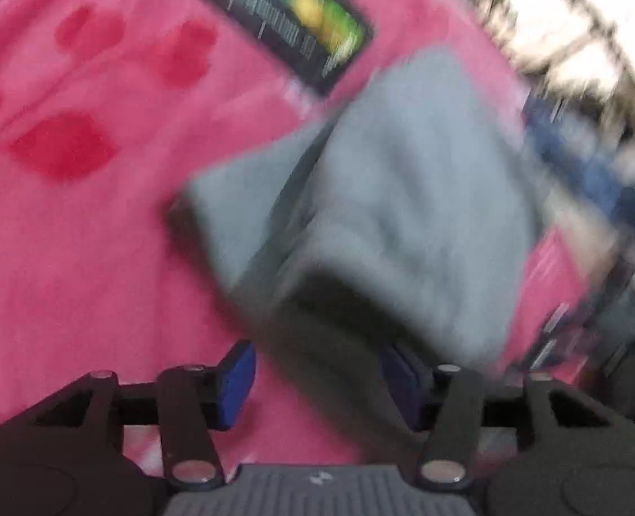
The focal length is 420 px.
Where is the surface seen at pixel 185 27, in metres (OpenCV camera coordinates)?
(-0.088, -0.154, 0.242)

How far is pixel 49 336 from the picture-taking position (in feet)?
0.455

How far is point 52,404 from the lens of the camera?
0.076m

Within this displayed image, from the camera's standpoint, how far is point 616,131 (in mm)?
1880

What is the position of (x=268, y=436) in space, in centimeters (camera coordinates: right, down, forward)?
(-2.3, 8.4, 18.5)

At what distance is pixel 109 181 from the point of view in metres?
0.178

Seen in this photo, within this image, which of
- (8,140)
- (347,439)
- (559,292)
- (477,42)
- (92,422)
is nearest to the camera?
(92,422)

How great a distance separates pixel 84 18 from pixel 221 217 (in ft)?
0.502

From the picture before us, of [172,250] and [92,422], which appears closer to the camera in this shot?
[92,422]

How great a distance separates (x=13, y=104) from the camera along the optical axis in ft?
0.495

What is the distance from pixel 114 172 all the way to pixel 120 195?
0.041 ft

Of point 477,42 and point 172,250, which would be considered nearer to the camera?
point 172,250

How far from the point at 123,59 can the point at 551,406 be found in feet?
0.814

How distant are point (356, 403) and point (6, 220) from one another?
0.623 feet

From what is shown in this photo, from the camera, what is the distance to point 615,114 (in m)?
1.867

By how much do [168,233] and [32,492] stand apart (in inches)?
6.12

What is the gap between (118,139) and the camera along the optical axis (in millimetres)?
186

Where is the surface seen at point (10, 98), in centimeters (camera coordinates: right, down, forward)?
(-14.6, -7.5, 15.0)

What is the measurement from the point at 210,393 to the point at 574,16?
3.837m

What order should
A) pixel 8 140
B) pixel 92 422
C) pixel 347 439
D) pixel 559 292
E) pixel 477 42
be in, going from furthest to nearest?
pixel 477 42, pixel 559 292, pixel 347 439, pixel 8 140, pixel 92 422

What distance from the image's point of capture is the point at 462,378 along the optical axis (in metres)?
0.094

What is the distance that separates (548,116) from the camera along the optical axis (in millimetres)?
798

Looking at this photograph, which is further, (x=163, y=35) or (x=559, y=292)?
(x=559, y=292)
